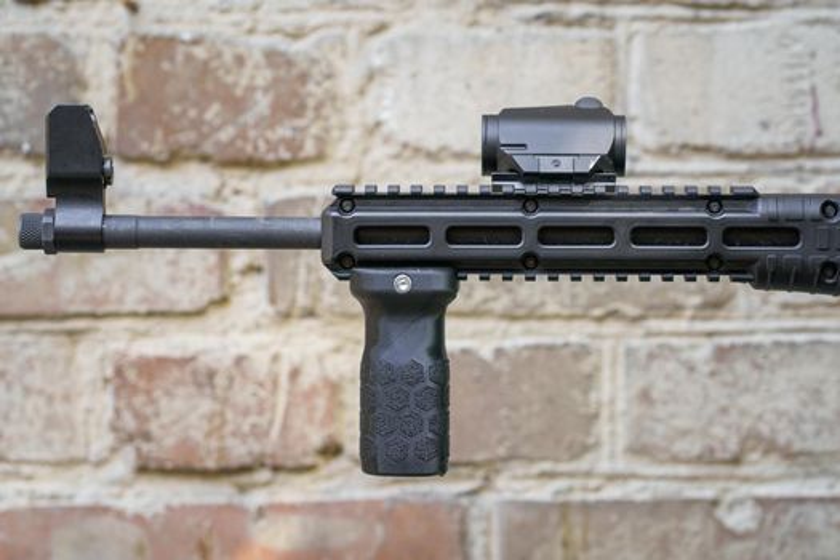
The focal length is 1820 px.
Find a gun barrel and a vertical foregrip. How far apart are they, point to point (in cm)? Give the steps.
Gun barrel: at (186, 234), depth ~ 79.1 cm
Vertical foregrip: at (405, 370), depth ~ 79.4 cm
Difference in the image plane ~ 11.2 cm
Depth difference = 79.4 - 79.1 = 0.3 cm
Straight-line distance = sqrt(difference in the image plane**2 + depth difference**2) = sqrt(11.2**2 + 0.3**2) = 11.2 cm
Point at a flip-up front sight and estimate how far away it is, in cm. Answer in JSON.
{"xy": [71, 184], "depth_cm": 79.7}
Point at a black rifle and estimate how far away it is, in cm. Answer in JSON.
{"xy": [468, 239], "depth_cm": 79.2}
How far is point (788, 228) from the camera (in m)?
0.785
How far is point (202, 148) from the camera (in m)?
0.987
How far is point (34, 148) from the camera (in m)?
0.987
